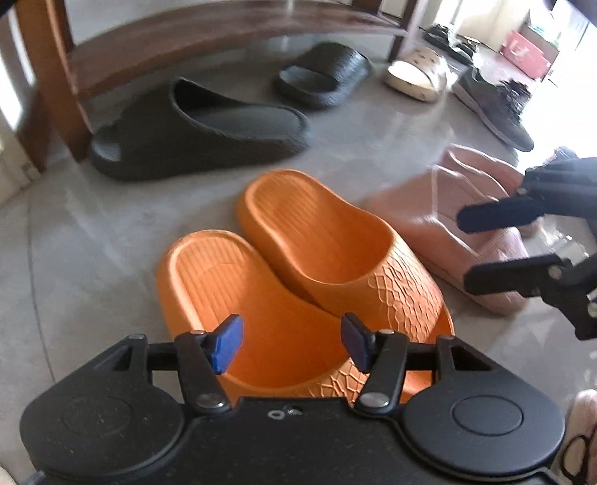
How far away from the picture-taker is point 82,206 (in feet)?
0.726

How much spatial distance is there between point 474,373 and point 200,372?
0.262 ft

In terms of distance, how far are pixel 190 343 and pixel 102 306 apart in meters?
0.159

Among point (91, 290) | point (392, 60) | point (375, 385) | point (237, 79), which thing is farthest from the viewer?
point (392, 60)

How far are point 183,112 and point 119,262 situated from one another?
0.517 ft

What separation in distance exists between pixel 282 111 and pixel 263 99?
68 millimetres

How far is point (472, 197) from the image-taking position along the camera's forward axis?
9.43 inches

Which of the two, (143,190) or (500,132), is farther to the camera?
(500,132)

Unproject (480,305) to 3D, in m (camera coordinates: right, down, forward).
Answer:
(0.188, 0.052, 0.241)

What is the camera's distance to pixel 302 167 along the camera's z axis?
28.2 cm

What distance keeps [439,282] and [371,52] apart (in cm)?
54.8

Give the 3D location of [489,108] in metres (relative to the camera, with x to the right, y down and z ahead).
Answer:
(0.384, -0.297, 0.403)

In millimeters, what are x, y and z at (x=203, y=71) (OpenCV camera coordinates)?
(-153, -295, 357)

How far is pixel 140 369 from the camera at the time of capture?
0.070 meters

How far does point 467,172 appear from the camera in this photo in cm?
24.3

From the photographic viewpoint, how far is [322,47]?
1.020 ft

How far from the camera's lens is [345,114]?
34.3 cm

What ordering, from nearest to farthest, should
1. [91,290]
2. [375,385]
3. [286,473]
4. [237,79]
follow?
[286,473] → [375,385] → [91,290] → [237,79]

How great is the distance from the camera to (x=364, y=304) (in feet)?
0.558

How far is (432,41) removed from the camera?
0.686 meters

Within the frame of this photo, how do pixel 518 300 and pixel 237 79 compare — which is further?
pixel 237 79

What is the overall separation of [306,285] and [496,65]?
1.537 m

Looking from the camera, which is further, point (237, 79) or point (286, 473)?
point (237, 79)
